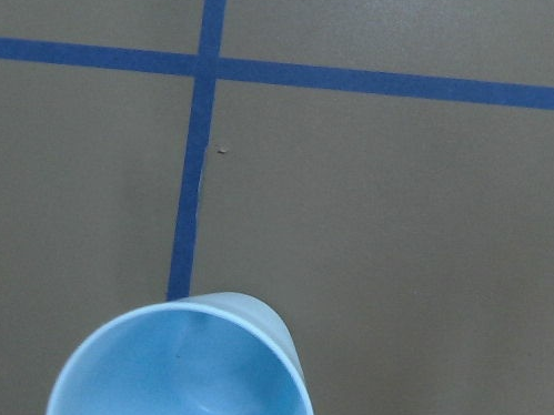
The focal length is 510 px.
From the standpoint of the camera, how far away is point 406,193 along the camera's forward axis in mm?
226

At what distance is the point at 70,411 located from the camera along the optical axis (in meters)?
0.157

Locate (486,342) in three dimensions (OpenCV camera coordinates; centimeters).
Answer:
(9.2, 5.9, 22.3)

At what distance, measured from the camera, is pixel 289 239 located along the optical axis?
0.230 meters

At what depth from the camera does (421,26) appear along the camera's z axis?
0.225 m

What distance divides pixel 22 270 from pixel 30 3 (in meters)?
0.124

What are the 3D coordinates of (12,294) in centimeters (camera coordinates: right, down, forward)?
(-12.1, 4.0, 24.0)

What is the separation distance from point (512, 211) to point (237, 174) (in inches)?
4.85

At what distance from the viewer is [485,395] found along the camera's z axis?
0.732 feet

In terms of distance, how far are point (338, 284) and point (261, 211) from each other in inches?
1.86

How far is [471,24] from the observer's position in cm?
22.3

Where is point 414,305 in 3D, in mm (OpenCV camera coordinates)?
(61, 43, 226)

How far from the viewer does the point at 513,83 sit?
222 mm

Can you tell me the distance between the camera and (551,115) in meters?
0.221

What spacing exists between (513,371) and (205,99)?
182mm

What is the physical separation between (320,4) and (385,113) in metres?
0.058

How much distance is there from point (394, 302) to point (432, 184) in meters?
0.055

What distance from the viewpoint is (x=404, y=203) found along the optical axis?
226mm
